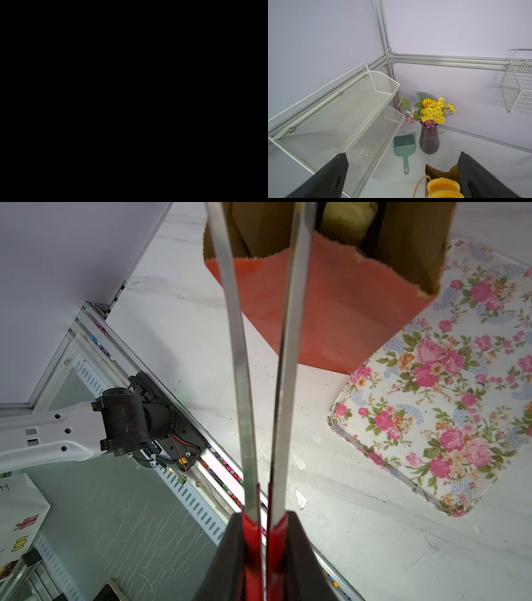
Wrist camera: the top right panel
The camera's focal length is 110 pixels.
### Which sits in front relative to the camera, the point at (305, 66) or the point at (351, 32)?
point at (305, 66)

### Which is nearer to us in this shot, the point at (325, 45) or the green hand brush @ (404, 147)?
point at (325, 45)

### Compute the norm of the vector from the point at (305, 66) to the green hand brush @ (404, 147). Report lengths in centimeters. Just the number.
52.3

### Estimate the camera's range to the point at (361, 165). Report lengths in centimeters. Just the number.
46.0

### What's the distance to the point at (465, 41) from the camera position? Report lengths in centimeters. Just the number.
39.3

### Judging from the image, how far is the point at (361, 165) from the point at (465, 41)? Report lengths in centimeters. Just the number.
60.3

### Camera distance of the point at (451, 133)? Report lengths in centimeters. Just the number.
63.1

